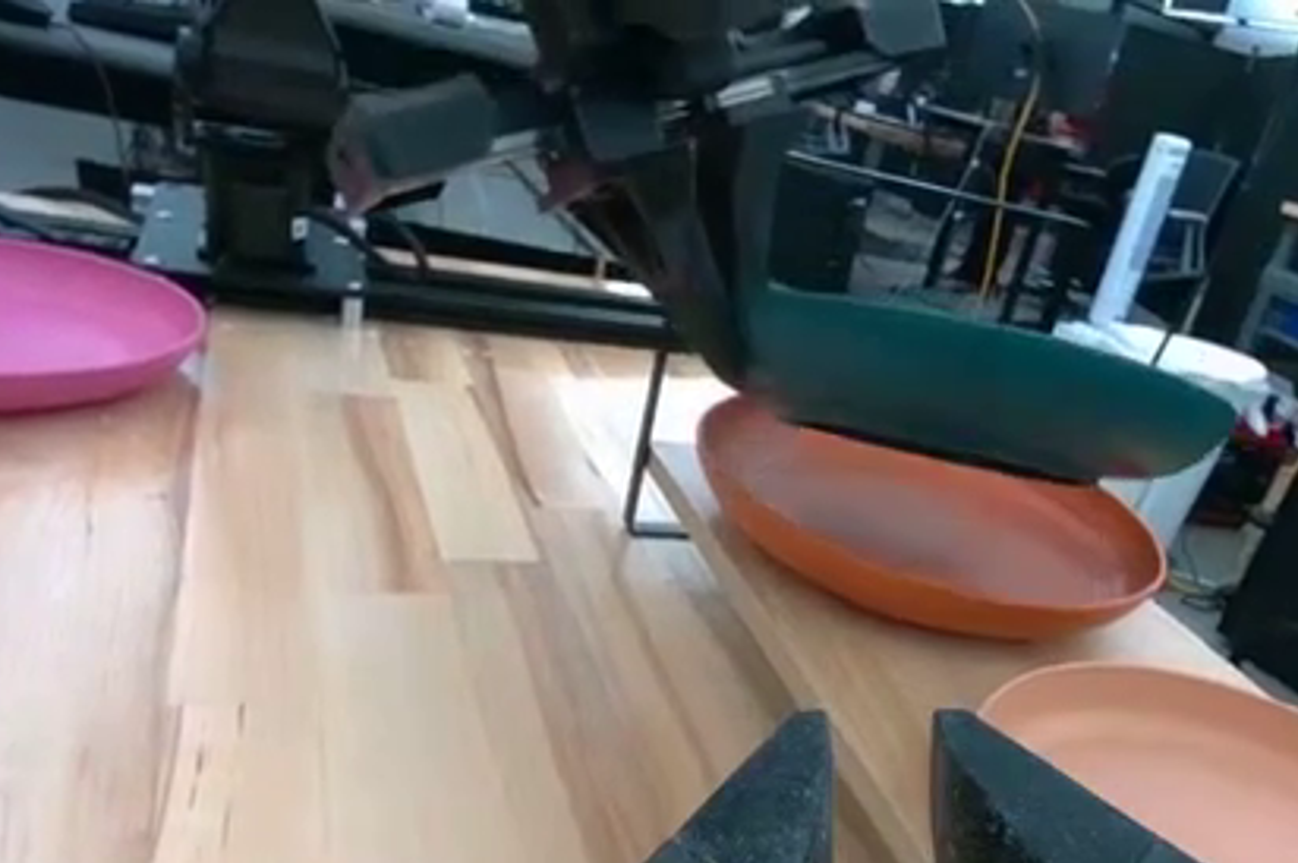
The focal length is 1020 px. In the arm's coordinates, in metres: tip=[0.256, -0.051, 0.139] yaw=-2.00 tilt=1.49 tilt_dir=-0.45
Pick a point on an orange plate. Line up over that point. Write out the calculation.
Orange plate: at (930, 518)
Where the gripper would land: below the image
Offset right in the image ≈ 0.075 m
Offset up in the image ≈ 0.320 m
Image right, in the arm's axes = (cos(yaw), sin(yaw)) = (cos(-2.00), sin(-2.00)) = (-0.416, -0.909)
Image up, in the arm's axes = (-sin(yaw), cos(yaw)) = (0.909, -0.416)
Move = offset right × image right + offset up × image up = 0.075 × (-0.416, -0.909) + 0.320 × (0.909, -0.416) = (0.260, -0.201) m
New position = tip + move = (0.256, -0.051) + (0.260, -0.201) = (0.516, -0.252) m
Distance to move = √(0.260² + (-0.201)²) = 0.329 m
Already lined up (within 0.02 m)? 0.329 ≥ 0.02, so no
